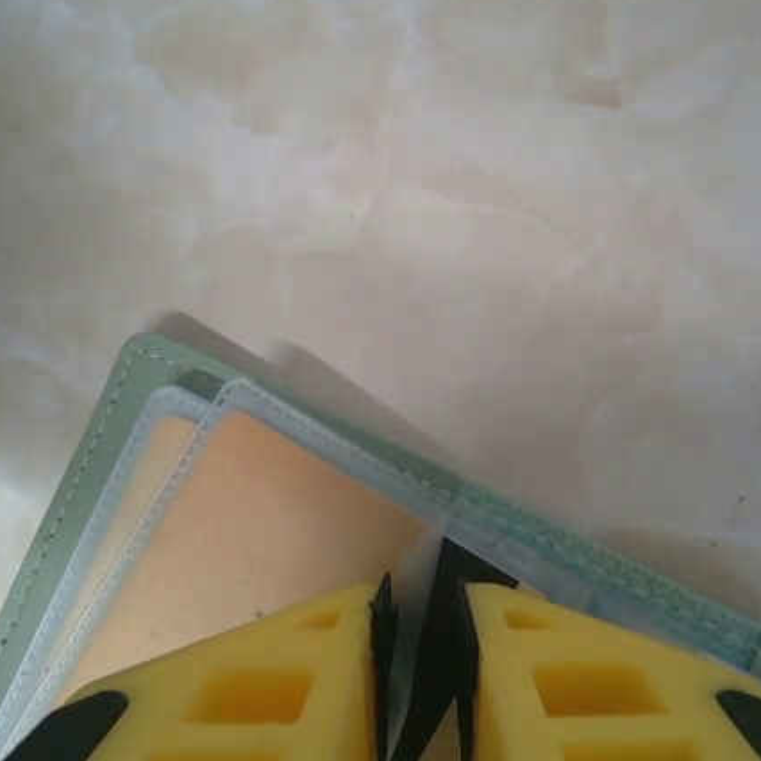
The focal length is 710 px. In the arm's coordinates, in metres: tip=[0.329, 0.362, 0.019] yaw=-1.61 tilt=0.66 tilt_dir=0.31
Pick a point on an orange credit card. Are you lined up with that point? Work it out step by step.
Orange credit card: at (254, 535)
Spot straight below the gripper: (439, 609)
Gap right in the image ≈ -0.029 m
Gap up in the image ≈ 0.010 m
Image right, in the arm's axes = (cos(yaw), sin(yaw)) = (cos(-1.61), sin(-1.61)) = (-0.039, -0.999)
Image up, in the arm's axes = (-sin(yaw), cos(yaw)) = (0.999, -0.039)
Move = gap right * image right + gap up * image up = -0.029 * (-0.039, -0.999) + 0.010 * (0.999, -0.039) = (0.011, 0.029) m
Goal = tip + move = (0.329, 0.362) + (0.011, 0.029) = (0.340, 0.391) m
Distance to move = sqrt(0.011^2 + 0.029^2) = 0.031 m
Lined up (within 0.02 m)? 0.031 >= 0.02, so no
